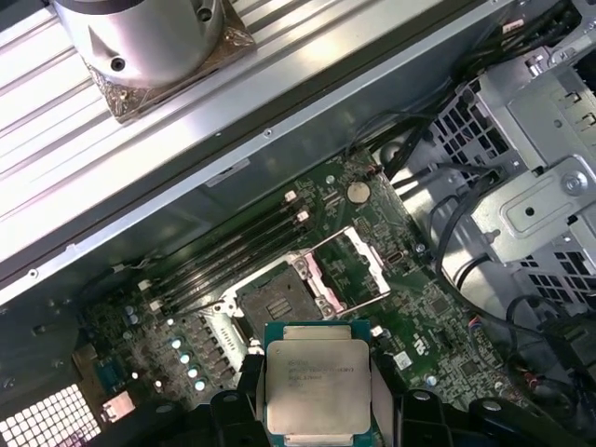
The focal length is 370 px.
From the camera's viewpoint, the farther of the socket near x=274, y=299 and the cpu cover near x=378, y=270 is the socket.
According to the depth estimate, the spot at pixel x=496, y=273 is thirty-four centimetres from the camera.
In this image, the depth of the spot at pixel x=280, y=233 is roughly thirty-three centimetres.
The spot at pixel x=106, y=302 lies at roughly thirty-three centimetres from the camera.
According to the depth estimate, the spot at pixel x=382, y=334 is thirty-one centimetres from the camera.
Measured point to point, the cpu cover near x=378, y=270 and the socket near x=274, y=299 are ten centimetres apart.
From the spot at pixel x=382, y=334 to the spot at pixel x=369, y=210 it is eleven centimetres.
